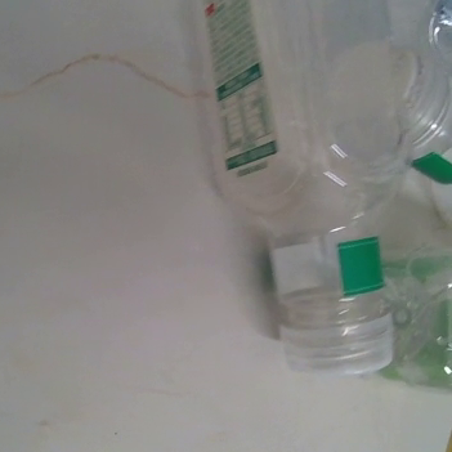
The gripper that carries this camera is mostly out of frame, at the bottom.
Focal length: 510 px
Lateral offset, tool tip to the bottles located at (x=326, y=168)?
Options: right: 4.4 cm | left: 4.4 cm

right: 4.4 cm

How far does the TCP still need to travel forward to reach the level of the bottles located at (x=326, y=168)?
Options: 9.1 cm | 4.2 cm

9.1 cm

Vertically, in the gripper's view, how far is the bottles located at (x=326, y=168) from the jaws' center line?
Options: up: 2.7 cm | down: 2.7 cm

up: 2.7 cm

